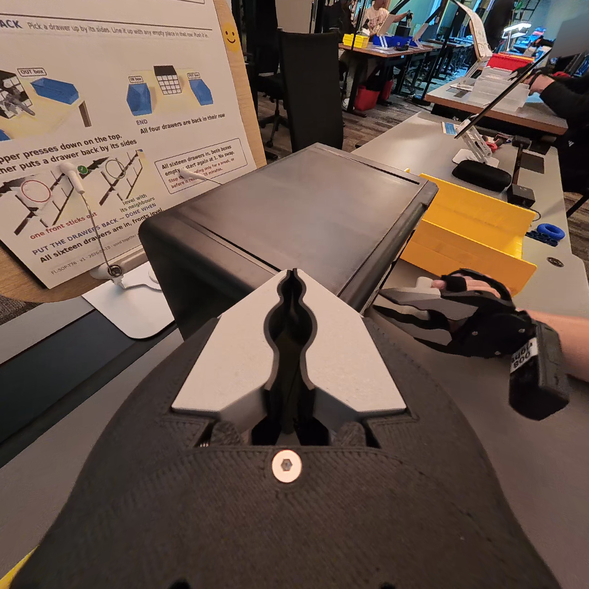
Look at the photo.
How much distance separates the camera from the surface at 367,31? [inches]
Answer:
Close to 136.0in.
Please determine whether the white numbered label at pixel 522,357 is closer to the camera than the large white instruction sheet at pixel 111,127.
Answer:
No
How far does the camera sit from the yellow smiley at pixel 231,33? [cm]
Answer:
I'd estimate 29.4cm.
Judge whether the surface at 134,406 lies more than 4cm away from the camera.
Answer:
Yes
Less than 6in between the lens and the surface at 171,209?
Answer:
No
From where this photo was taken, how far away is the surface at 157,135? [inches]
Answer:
10.0in.
